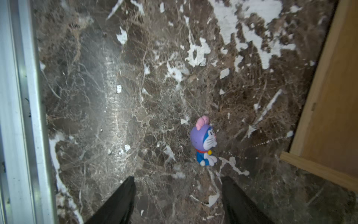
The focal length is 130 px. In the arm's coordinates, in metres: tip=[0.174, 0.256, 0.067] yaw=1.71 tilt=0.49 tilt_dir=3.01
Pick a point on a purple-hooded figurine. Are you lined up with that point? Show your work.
Purple-hooded figurine: pixel (204, 144)
Where the gripper would land: (171, 157)
Offset right in the picture: about 0.032 m
Offset up in the picture: about 0.020 m
Picture right, in the arm's axes = (cos(yaw), sin(yaw)) = (cos(1.71), sin(1.71)) = (-0.139, 0.990)
Picture up, in the arm's axes = (-sin(yaw), cos(yaw)) = (-0.990, -0.139)
Move = offset right * picture right + offset up * picture up = 0.032 * (-0.139, 0.990) + 0.020 * (-0.990, -0.139) = (-0.024, 0.029) m
Goal = tip + move = (0.174, 0.256) + (-0.024, 0.029) = (0.150, 0.285) m
Length of the move = sqrt((-0.024)^2 + 0.029^2) = 0.038 m
Lined up (within 0.02 m)? 0.038 >= 0.02, so no
